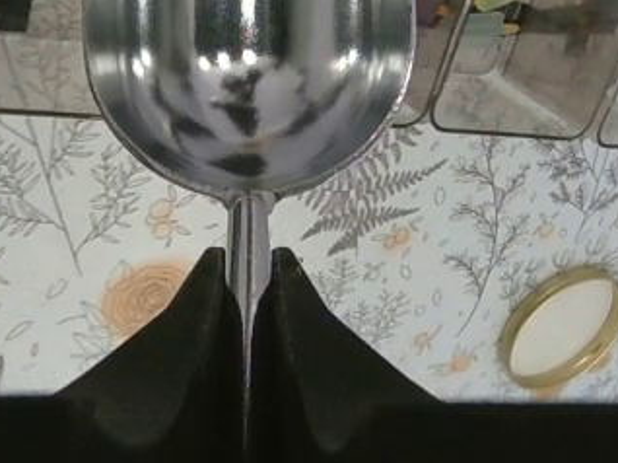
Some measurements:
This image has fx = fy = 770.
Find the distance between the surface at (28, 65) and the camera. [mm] Around 255 millimeters.
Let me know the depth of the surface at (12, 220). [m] Around 0.287 meters.
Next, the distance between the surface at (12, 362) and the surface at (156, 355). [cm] Around 26.0 centimeters.
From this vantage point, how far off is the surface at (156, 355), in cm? Around 9.1 centimeters.
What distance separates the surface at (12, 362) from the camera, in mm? Around 324 millimeters.
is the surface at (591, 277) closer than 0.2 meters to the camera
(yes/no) No.
